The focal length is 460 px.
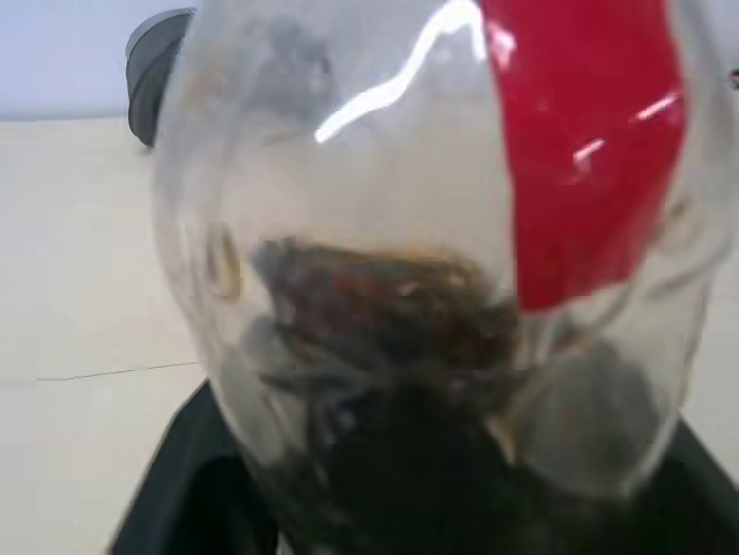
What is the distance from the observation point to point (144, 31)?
31.3 centimetres
